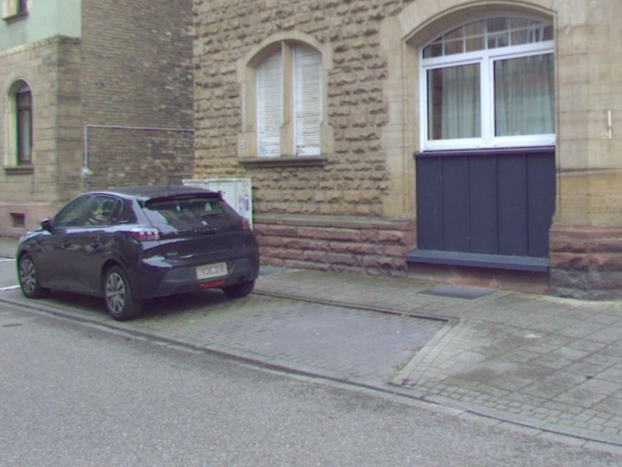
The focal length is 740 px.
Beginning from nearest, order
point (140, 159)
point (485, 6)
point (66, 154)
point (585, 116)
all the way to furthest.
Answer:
point (585, 116) → point (485, 6) → point (66, 154) → point (140, 159)

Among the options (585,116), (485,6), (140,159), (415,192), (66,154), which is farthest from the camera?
(140,159)

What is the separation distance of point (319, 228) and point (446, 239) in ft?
7.09

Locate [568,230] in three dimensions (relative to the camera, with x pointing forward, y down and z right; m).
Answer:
(7.91, -0.02, 2.85)

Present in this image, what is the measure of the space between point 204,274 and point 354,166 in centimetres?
291

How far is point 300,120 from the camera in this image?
38.4 feet

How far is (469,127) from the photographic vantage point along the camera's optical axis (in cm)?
974

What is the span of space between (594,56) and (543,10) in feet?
2.93

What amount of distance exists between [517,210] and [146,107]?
12.5 metres

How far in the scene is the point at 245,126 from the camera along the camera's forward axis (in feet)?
41.0

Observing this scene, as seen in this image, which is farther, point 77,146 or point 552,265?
point 77,146

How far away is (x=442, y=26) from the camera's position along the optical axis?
369 inches

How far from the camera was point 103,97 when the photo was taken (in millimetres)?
18427

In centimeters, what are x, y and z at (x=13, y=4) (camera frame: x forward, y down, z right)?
(1980, -565, -736)

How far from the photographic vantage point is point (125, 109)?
18.8 meters

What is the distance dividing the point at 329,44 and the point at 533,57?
3189mm

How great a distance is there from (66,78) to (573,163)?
13.3 meters

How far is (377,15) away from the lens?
9.94 metres

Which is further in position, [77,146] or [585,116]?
[77,146]

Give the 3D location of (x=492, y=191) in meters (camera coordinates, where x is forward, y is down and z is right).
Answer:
(8.94, -0.49, 2.24)

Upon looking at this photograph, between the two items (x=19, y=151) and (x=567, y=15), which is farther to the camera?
(x=19, y=151)

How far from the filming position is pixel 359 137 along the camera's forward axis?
411 inches

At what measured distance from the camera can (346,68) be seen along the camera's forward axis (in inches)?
415
